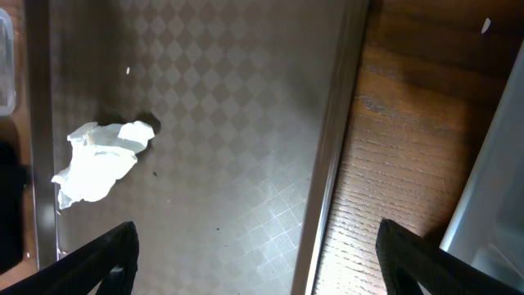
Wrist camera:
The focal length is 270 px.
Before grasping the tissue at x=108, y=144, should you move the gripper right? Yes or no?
no

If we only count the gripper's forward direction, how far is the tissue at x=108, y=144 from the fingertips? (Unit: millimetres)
126 mm

